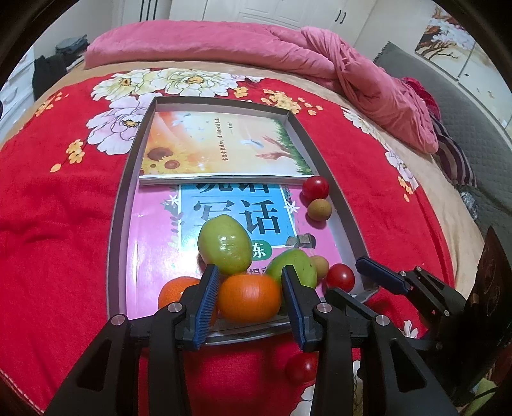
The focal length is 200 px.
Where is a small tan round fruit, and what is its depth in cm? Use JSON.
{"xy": [319, 210], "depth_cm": 20.4}
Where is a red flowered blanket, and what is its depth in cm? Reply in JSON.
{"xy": [95, 127], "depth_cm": 19.3}
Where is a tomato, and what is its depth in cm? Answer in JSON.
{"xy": [340, 276], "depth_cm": 15.9}
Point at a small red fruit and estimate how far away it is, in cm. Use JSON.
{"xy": [315, 187], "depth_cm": 21.3}
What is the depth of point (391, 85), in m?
0.407
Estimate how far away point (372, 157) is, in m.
0.329
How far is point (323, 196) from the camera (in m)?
0.217
